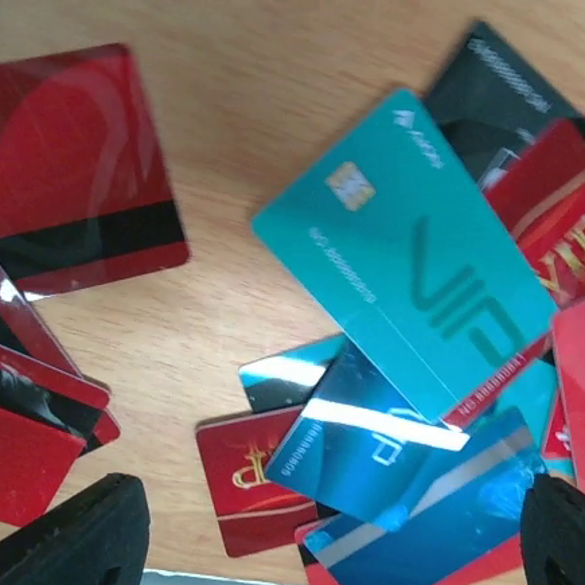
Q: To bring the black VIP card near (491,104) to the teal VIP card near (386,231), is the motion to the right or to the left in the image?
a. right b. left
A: b
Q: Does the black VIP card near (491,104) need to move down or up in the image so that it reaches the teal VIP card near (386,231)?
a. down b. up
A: a
